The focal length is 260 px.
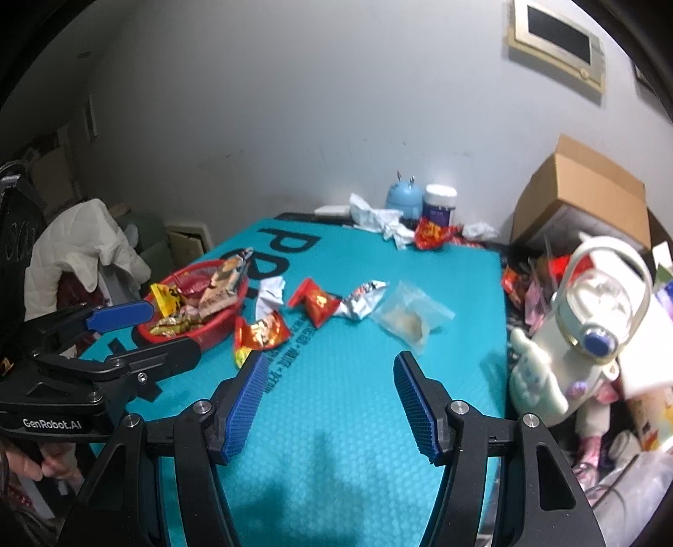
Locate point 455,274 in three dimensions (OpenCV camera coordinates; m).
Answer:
(0.205, -0.021, 0.396)

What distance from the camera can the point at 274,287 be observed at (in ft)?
1.205

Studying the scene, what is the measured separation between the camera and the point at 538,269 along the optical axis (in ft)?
1.075

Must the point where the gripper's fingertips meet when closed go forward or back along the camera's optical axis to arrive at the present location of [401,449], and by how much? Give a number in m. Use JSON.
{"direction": "forward", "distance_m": 0.068}

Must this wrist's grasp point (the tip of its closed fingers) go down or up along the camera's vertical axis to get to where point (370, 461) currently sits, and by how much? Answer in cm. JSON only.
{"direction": "down", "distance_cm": 11.9}

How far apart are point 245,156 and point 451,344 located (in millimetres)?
744

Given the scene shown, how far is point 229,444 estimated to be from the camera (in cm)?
6.5

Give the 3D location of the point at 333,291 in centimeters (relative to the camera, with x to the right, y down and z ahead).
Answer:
(0.3, 0.6, 39.8)

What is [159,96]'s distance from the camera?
2.184ft

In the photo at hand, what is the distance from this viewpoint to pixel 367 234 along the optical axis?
1.757ft

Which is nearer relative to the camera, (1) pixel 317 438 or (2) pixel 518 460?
(2) pixel 518 460

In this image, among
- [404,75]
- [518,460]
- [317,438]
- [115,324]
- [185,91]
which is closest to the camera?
[518,460]

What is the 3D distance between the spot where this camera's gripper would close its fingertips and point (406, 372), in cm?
4.2

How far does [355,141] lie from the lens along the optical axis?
21.11 inches

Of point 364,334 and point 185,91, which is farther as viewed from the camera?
point 185,91

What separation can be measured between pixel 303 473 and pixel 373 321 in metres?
0.209

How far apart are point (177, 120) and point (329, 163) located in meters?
0.681

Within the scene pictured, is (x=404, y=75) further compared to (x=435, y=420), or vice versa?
(x=404, y=75)

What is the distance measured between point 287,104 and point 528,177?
60.0 centimetres

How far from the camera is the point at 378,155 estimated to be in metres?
0.534

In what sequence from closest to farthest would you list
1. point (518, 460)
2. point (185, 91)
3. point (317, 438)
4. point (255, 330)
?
point (518, 460) → point (317, 438) → point (255, 330) → point (185, 91)

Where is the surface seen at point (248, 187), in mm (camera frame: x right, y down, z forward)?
(-264, -318, 754)

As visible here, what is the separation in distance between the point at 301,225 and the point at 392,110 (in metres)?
0.347

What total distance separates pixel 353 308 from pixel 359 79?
503mm

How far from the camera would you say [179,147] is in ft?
2.564

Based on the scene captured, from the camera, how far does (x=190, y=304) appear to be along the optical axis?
12.15 inches

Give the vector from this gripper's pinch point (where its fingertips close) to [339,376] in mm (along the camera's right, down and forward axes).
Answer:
(8, 62, 146)
